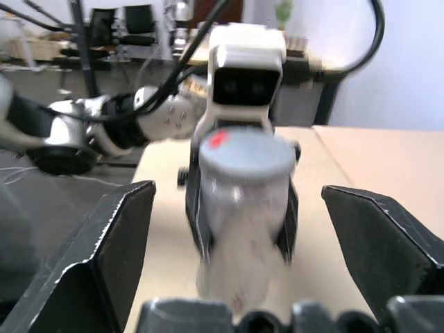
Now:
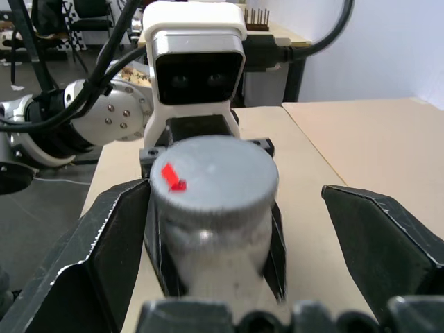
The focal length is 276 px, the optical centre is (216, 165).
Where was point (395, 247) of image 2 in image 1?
on the gripper
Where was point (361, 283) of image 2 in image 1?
on the gripper
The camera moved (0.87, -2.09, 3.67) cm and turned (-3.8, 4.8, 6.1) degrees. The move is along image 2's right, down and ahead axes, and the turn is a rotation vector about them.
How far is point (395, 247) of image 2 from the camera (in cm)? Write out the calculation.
Match in image 1: it moves with the camera, so can't triangulate
Estimated depth ~ 6.6 cm
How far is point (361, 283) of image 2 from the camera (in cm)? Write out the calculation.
Match in image 1: it moves with the camera, so can't triangulate
Estimated depth ~ 7.9 cm
